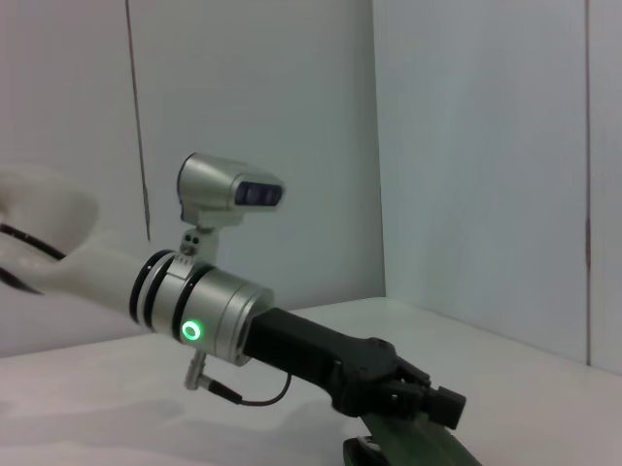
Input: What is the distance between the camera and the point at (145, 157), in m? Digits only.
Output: 0.803
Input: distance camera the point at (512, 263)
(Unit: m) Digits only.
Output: 0.744
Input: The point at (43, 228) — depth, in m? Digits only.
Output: 0.433
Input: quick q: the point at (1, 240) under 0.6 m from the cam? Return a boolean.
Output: true
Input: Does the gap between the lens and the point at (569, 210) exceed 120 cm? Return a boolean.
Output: false
